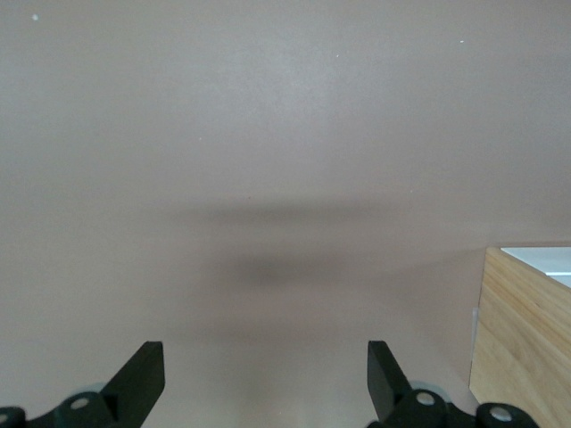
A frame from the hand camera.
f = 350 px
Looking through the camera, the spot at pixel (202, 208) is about 512 mm away.
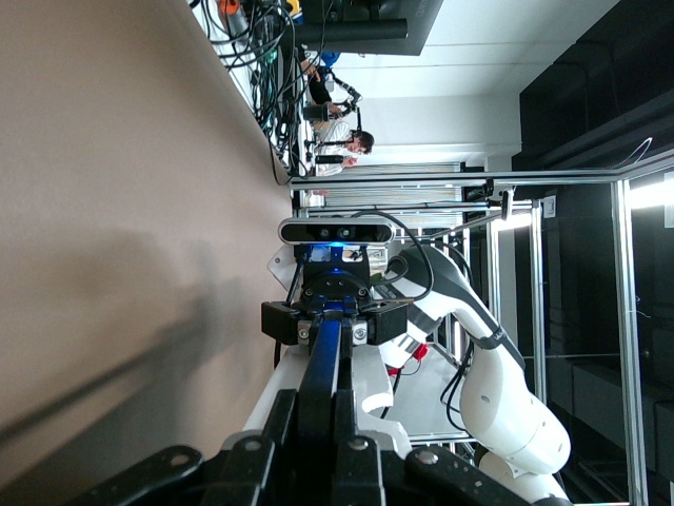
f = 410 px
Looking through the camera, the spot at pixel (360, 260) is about 376 mm away.
